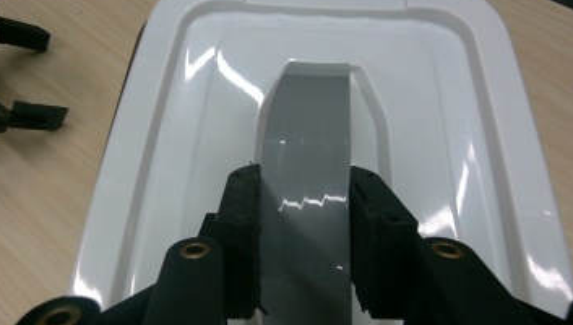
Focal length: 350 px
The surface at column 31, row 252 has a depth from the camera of 25.4 centimetres.
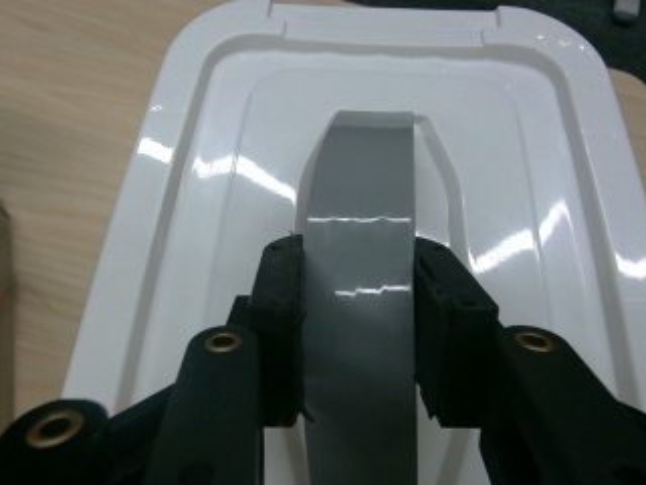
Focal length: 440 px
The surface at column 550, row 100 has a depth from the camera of 17.1 centimetres.
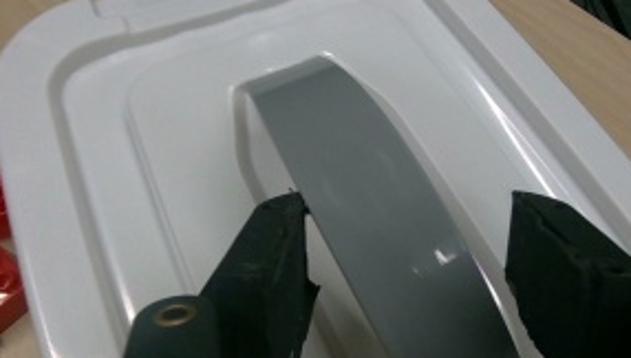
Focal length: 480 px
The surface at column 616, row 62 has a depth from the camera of 34.3 centimetres.
